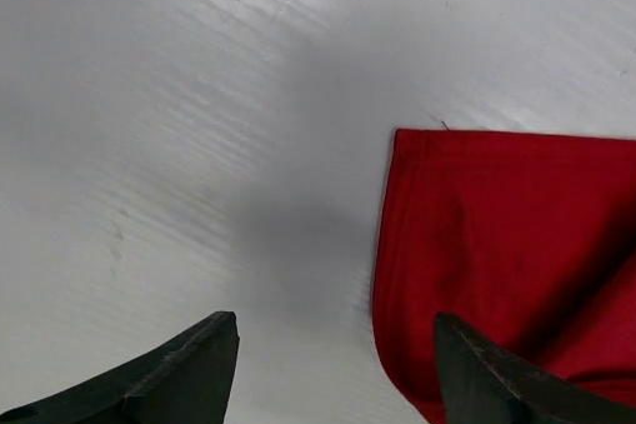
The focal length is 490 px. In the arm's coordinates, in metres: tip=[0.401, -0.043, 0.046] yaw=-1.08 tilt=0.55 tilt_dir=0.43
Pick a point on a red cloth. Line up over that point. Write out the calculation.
Red cloth: pixel (595, 254)
Going straight down, the gripper lands at: (333, 283)
Error right in the picture: about 0.096 m
Error up in the picture: about 0.011 m
Picture right, in the arm's axes = (cos(yaw), sin(yaw)) = (cos(-1.08), sin(-1.08)) = (0.471, -0.882)
Picture up, in the arm's axes = (-sin(yaw), cos(yaw)) = (0.882, 0.471)
Move = error right * picture right + error up * picture up = 0.096 * (0.471, -0.882) + 0.011 * (0.882, 0.471) = (0.055, -0.079) m
Target = tip + move = (0.401, -0.043) + (0.055, -0.079) = (0.456, -0.122) m
Length of the move = sqrt(0.055^2 + (-0.079)^2) = 0.096 m
Lined up before moving (within 0.02 m)? 0.096 >= 0.02, so no
